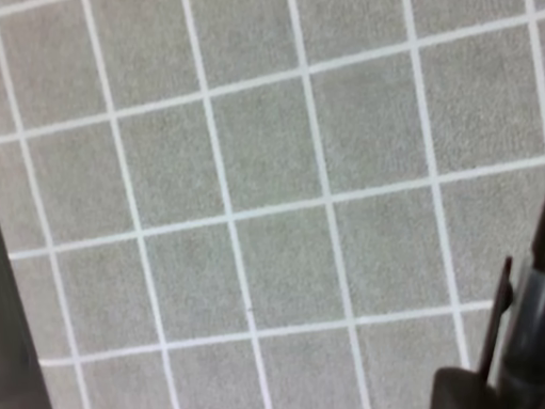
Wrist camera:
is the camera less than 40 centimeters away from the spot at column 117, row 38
Yep
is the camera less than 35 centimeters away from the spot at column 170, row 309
Yep
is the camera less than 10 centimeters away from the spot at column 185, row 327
Nope
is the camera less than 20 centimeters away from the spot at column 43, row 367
Nope
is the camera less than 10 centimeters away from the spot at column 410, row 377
Nope
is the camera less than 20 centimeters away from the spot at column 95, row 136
Nope
